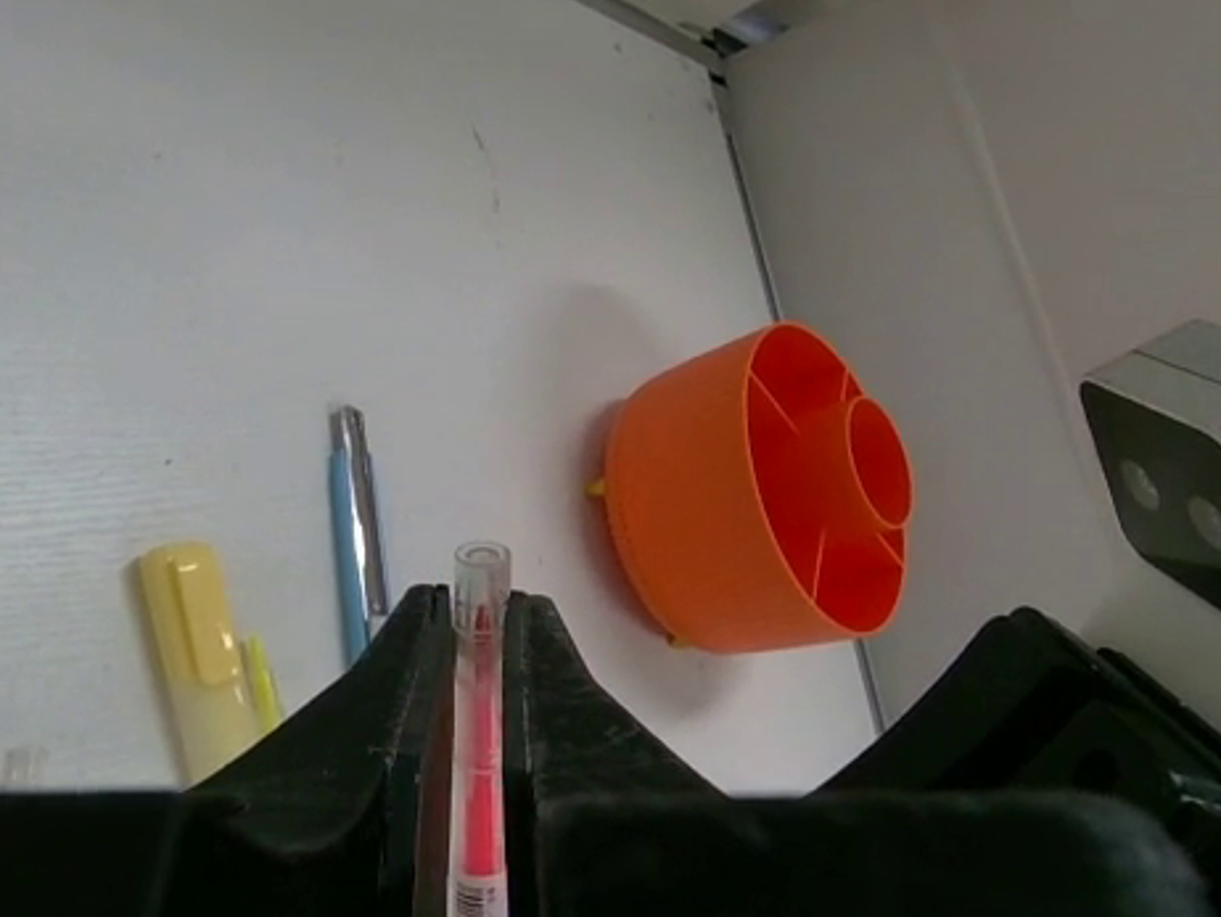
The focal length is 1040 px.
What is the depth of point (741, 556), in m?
0.433
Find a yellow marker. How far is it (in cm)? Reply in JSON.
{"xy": [218, 720], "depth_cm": 31.2}
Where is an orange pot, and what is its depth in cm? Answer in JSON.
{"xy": [759, 484], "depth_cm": 46.7}
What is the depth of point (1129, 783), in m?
0.150
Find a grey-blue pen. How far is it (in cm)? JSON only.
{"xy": [366, 601], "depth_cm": 37.1}
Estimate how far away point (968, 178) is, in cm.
69.7
